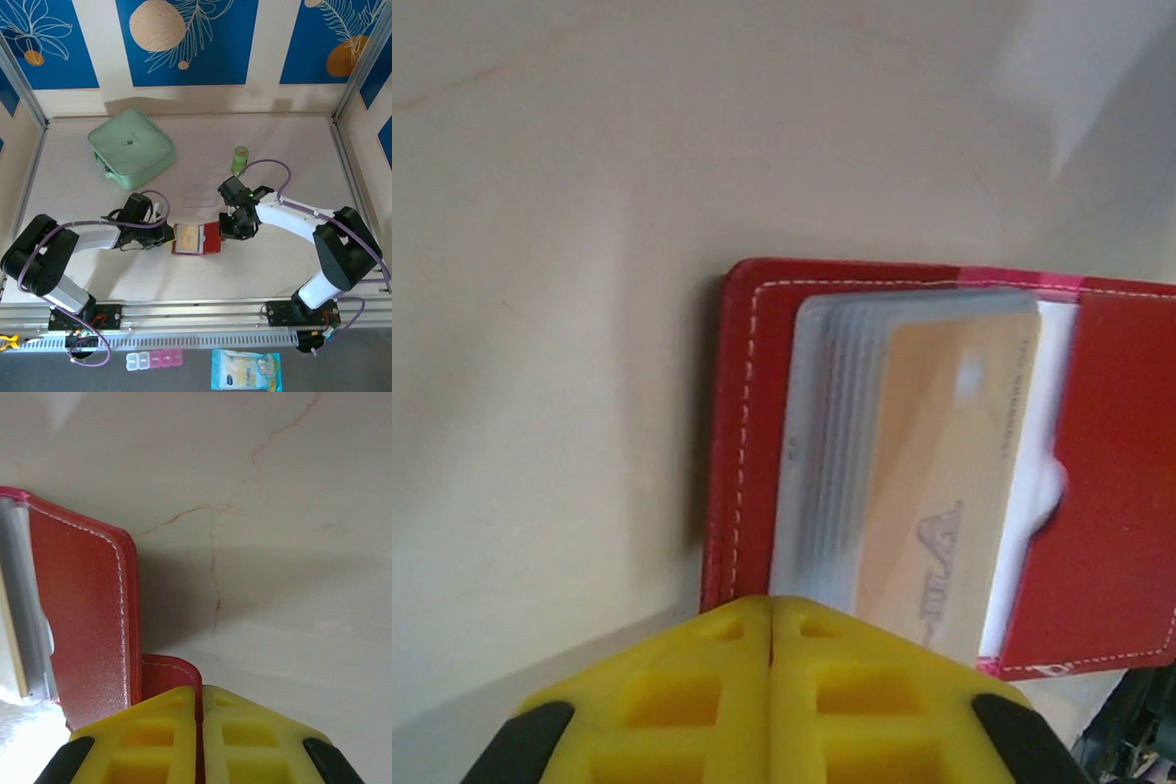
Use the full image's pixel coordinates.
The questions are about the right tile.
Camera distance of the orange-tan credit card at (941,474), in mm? Approx. 99 millimeters.
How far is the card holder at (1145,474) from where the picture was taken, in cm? Approx. 14.4 centimeters.
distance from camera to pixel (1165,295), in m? Approx. 0.131 meters.
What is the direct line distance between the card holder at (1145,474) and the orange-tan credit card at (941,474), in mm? Approx. 72 millimeters.
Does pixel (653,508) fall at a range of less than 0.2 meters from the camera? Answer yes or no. Yes.
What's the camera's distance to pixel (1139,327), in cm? Approx. 13.0 centimeters.
